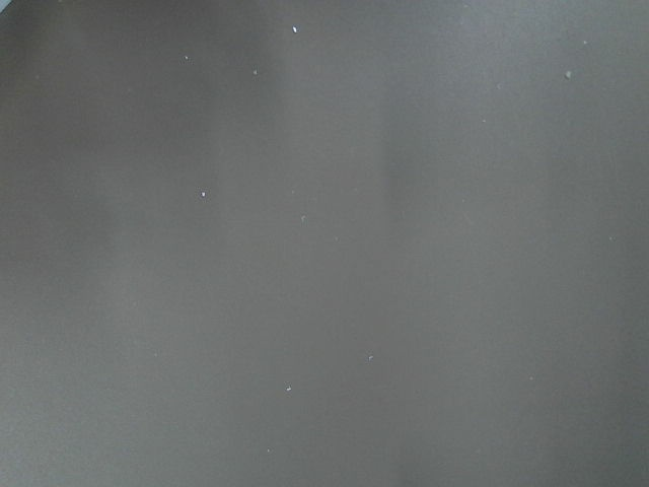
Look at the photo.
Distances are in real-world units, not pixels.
- Calculate the distance from pixel <431, 430> to pixel <510, 368>.
- They're about 0.068 m apart.
- Estimate the distance from the camera to pixel <639, 373>.
- It's about 0.339 m away.
- From where this photo was taken, how far away is pixel <640, 77>?
- Pixel <640, 77> sits about 0.324 m away.
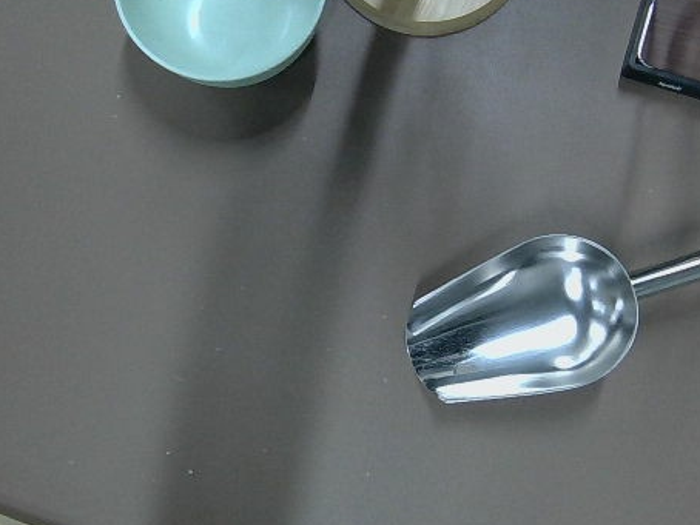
- Calculate the distance from pixel <104, 297> to pixel <673, 2>.
- They're about 0.445 m apart.
- Estimate the distance from the camera to pixel <213, 297>.
- It's about 0.490 m away.
- From where this photo was taken, how far away is pixel <669, 70>?
- Pixel <669, 70> sits about 0.491 m away.
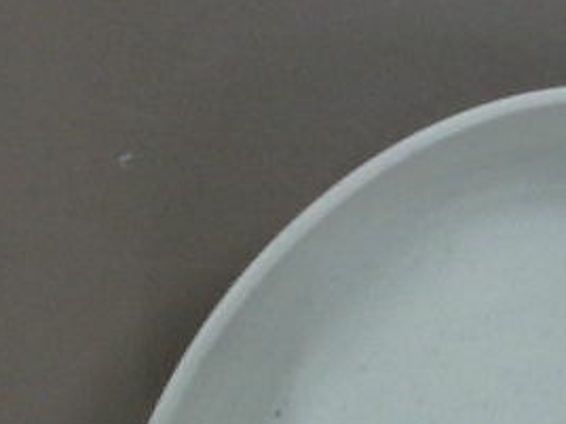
- Calculate the distance from pixel <210, 294> to pixel <510, 309>.
- They're about 0.063 m apart.
- Estimate the distance from the camera to pixel <7, 150>.
- It's about 0.177 m away.
- From where this photo was taken, how far away is pixel <210, 294>?
- Pixel <210, 294> sits about 0.187 m away.
